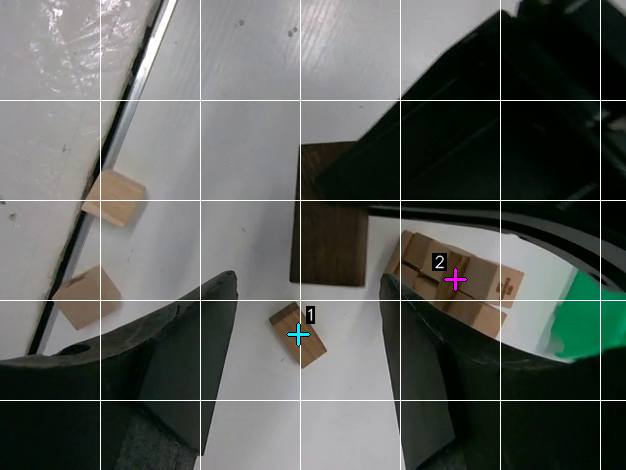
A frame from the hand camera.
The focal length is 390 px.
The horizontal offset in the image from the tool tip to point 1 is 0.6 inches left.
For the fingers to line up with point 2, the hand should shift 4.4 inches right.
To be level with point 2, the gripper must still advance 3.5 inches.
